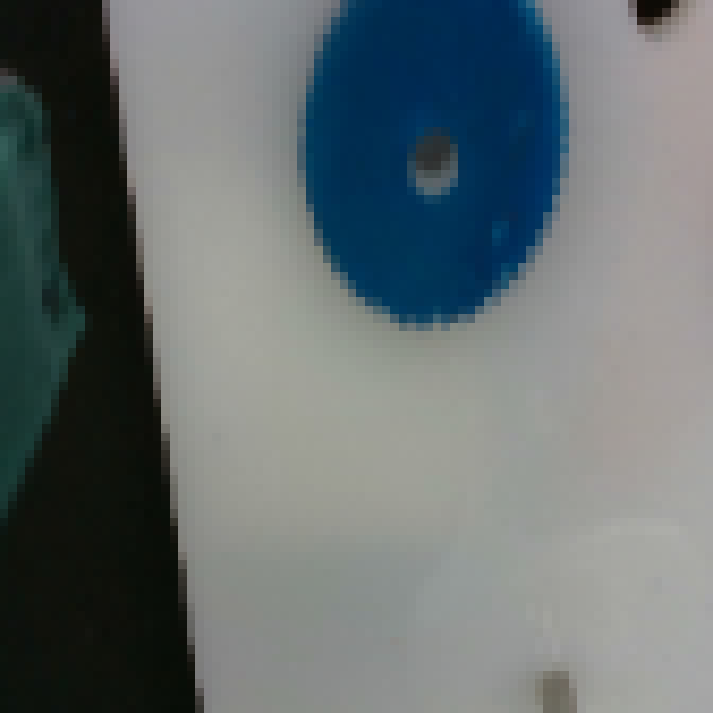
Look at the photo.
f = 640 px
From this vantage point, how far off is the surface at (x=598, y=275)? The distance from the camera to the surface at (x=598, y=275) is 0.277 m.
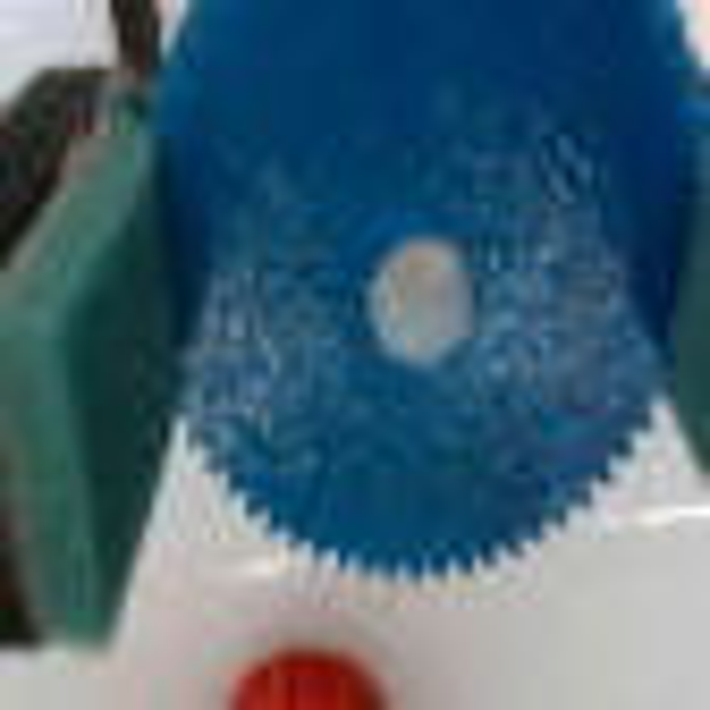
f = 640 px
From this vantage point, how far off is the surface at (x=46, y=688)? The distance from the camera to the surface at (x=46, y=688) is 0.388 m.
